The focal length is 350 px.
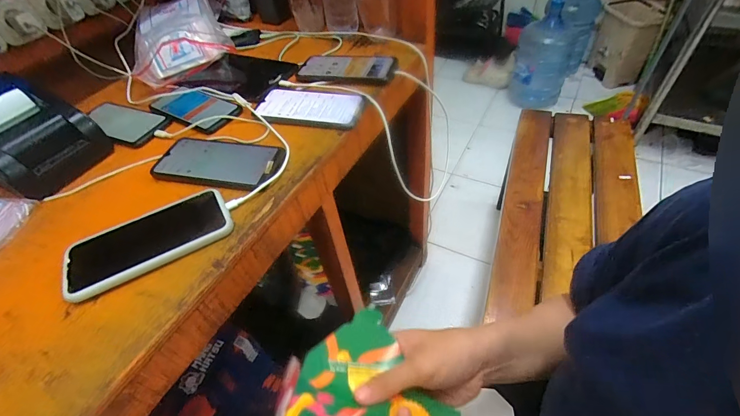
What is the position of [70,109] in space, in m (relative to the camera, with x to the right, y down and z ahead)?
(-0.428, -0.141, 0.498)

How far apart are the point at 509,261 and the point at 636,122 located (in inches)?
47.28

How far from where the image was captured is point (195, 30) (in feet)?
2.190

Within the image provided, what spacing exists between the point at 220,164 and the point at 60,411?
0.297 meters

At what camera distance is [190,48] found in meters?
0.673

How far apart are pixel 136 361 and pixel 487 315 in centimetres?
59.3

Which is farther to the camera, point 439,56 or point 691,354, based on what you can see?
point 439,56

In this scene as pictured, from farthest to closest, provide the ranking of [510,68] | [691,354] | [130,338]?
1. [510,68]
2. [130,338]
3. [691,354]

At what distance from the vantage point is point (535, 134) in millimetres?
1047

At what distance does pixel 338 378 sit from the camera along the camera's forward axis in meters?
0.294

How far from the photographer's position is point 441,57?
2130mm

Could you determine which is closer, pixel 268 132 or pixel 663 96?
pixel 268 132

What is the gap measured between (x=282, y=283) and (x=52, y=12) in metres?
0.885

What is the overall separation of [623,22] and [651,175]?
0.923 m

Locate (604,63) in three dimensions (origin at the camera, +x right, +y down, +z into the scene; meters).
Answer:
(1.410, -0.871, 2.098)

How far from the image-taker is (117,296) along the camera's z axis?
1.169 ft

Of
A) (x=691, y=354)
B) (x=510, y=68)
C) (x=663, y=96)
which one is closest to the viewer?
(x=691, y=354)

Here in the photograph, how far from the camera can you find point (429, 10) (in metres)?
0.723

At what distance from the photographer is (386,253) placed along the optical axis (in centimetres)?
126.5

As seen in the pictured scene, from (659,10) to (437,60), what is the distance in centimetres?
115.7

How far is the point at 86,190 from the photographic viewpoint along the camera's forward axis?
1.593ft

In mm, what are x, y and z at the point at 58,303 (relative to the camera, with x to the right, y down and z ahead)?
(-321, 98, 359)
